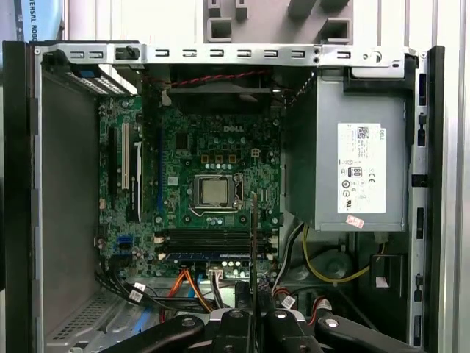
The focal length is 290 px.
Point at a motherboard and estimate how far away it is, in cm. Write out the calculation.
Location: (181, 174)
Opposite edges: (100, 186), (280, 189)
Size in the image = √((280 - 100)² + (189 - 186)²) = 180 px
True size ≈ 24.2 cm
Depth = focal length · true size / size in the image = 290 · 24.2 / 180 = 39.0 cm
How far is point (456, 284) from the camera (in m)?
0.415
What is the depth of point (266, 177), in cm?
39.3
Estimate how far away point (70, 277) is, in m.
0.328
